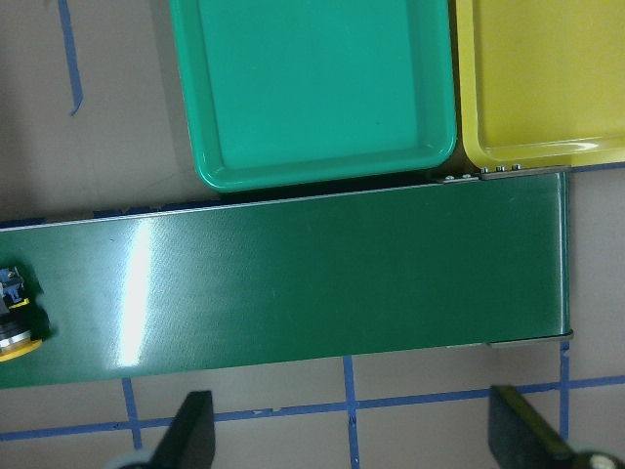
Input: The green tray seen at (305,90), left of the hand or right of it?
Output: Left.
Input: In the gripper frame, where vertically is the green tray seen at (305,90) compared with the gripper's line of pointing, in inches?
Output: Up: 7 inches.
Input: Depth estimate for the green tray seen at (305,90), please. Report lengths in inches.
Output: 18 inches.
